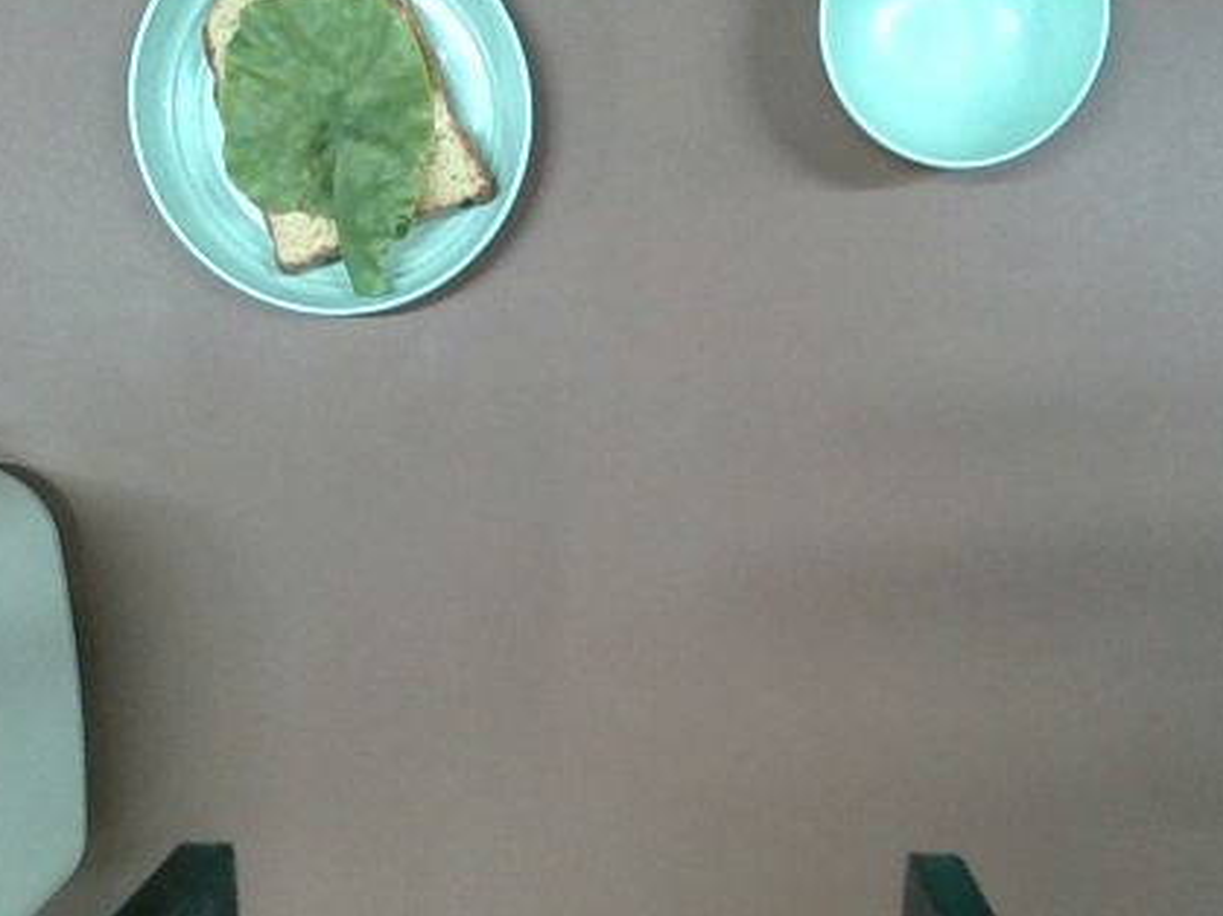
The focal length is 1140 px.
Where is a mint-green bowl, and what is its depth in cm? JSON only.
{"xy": [967, 7], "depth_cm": 56.0}
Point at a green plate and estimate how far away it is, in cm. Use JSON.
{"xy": [468, 24], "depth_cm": 55.9}
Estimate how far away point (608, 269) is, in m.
0.593
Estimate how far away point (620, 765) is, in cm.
64.3
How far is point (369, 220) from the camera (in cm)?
55.1
